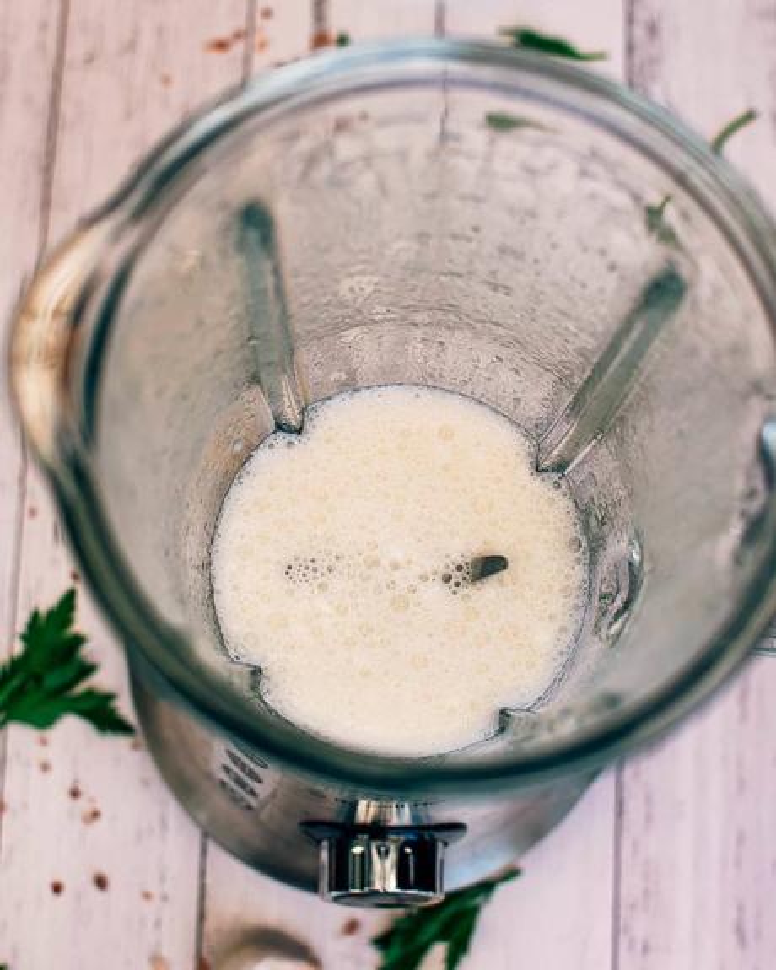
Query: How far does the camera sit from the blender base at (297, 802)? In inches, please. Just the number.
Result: 25.1
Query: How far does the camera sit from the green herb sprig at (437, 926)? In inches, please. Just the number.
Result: 27.0
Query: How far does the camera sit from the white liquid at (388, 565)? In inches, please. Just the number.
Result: 23.4
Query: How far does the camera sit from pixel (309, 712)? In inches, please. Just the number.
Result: 22.7
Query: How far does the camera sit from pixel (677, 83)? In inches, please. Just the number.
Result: 28.6
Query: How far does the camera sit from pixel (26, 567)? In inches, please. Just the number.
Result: 27.7
